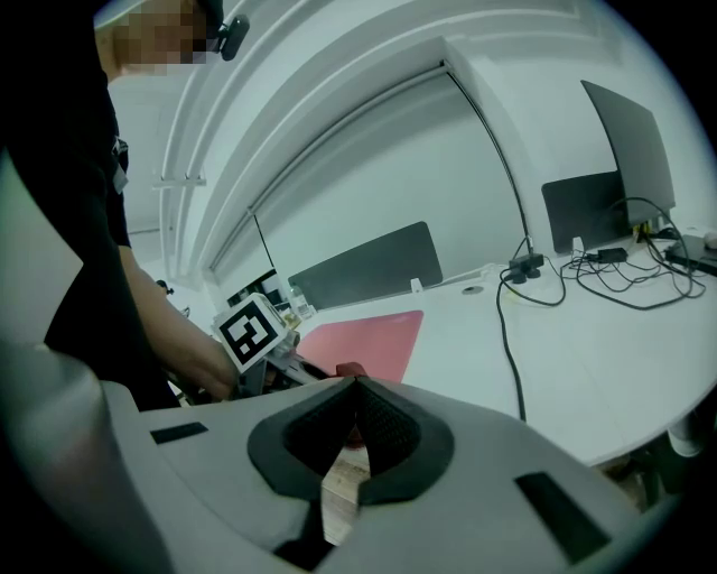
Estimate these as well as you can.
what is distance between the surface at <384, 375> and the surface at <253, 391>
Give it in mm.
Close to 218 mm.

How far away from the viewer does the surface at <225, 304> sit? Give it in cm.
I'd estimate 233.2 cm.

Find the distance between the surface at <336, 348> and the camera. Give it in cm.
Roughly 46.3 cm.

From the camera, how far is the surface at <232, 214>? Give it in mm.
Approximately 1350 mm.

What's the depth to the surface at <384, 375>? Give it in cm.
Maybe 28.8 cm.

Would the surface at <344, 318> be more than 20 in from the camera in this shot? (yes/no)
Yes.

